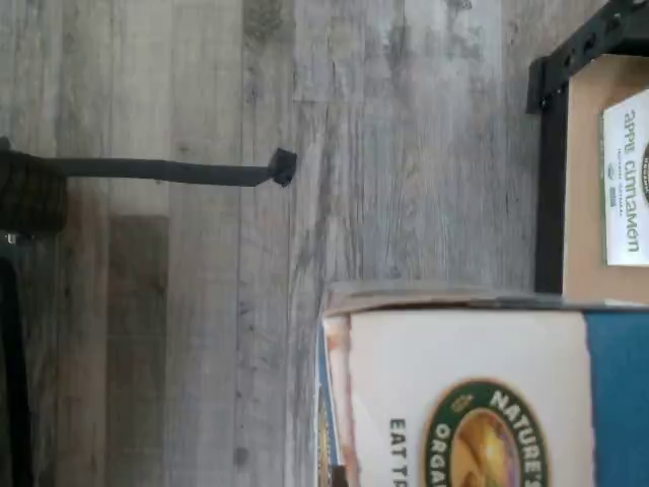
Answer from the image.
<question>what is distance of the spot at (445, 259) to the camera
Use millimetres.</question>
<answer>~577 mm</answer>
<question>I want to know how far the spot at (588, 31) is from the spot at (190, 268). Use millimetres.</question>
<answer>~388 mm</answer>
<question>Along the viewing direction, how far away is the spot at (622, 78)? Use millimetres.</question>
<answer>~503 mm</answer>
<question>depth from camera for the spot at (128, 309)
Use millimetres.</question>
<answer>~574 mm</answer>
